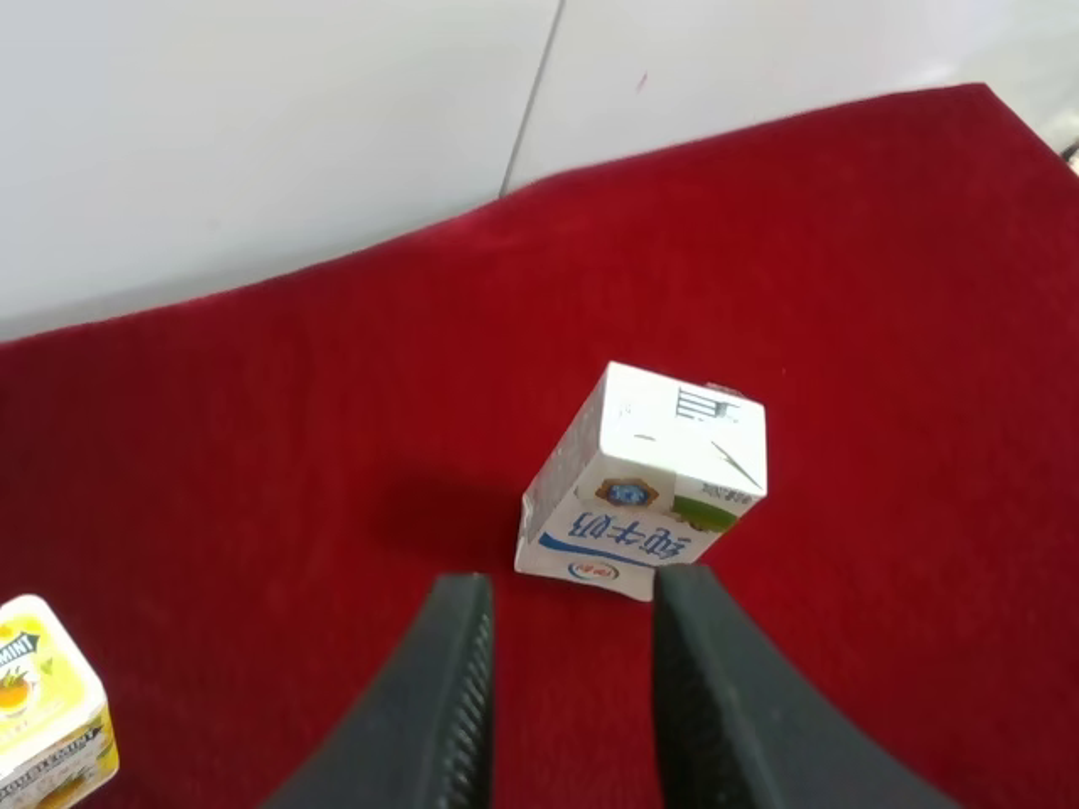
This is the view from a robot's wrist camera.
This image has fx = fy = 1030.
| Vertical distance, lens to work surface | 0.387 metres. |
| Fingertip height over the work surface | 0.278 metres. |
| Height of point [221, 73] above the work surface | 0.101 metres. |
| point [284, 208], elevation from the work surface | 0.018 metres. |
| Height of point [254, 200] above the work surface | 0.028 metres. |
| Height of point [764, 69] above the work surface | 0.041 metres. |
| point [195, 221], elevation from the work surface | 0.023 metres. |
